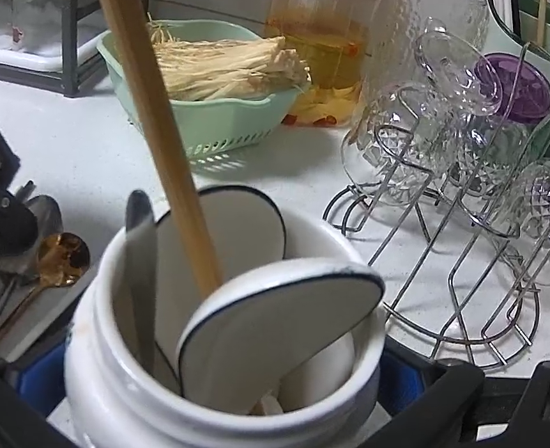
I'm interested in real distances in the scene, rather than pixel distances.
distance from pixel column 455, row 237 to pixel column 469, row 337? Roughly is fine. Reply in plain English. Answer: Pixel column 455, row 237 and pixel column 469, row 337 sit about 3 inches from each other.
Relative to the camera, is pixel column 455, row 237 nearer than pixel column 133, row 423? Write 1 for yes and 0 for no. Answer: 0
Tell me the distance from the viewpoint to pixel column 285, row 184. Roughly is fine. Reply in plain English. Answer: Pixel column 285, row 184 sits 14 inches from the camera.
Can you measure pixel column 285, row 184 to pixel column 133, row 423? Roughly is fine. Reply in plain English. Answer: Going straight from pixel column 285, row 184 to pixel column 133, row 423 covers 11 inches.
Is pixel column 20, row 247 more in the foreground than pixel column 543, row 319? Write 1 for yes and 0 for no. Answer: 1
